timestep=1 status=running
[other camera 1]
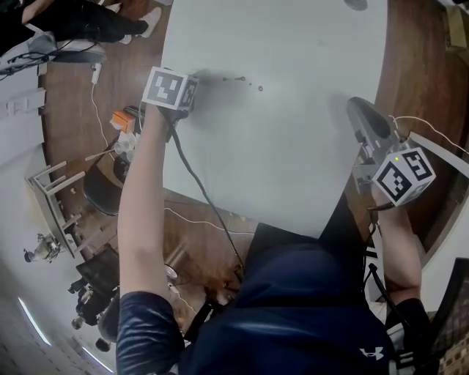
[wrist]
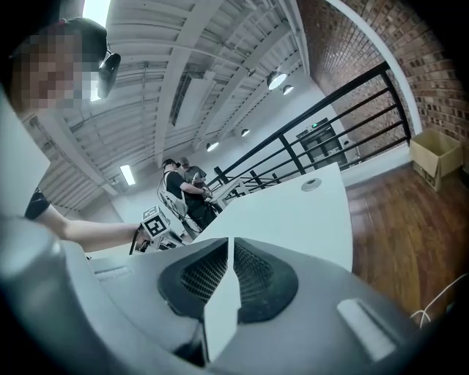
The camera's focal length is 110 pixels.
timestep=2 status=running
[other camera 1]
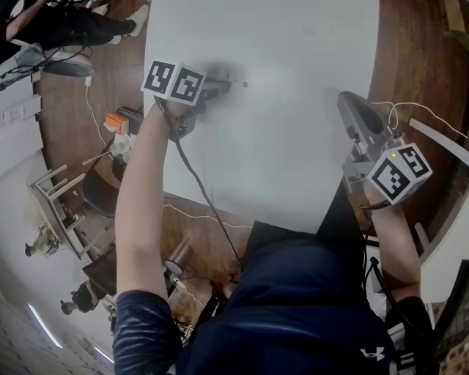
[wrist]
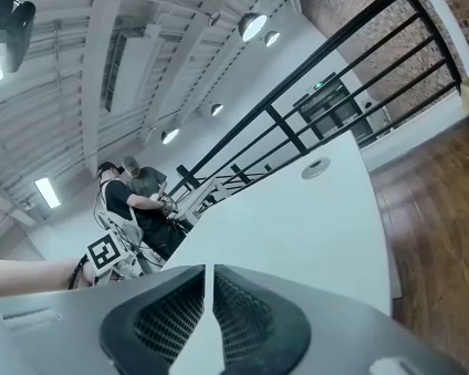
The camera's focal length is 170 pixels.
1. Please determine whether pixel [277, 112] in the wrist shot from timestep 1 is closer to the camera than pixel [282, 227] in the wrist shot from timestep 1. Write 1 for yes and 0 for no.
0
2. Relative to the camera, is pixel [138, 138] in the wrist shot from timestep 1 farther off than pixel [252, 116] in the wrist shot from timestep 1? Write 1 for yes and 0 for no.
0
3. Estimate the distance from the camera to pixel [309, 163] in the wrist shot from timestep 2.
About 36 cm.
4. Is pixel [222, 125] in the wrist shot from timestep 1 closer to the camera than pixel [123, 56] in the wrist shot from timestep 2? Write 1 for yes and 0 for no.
0
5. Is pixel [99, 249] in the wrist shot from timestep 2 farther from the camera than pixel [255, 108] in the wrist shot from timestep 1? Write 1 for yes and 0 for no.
0
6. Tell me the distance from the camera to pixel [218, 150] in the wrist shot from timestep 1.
About 537 cm.
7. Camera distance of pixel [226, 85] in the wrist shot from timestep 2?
About 512 cm.
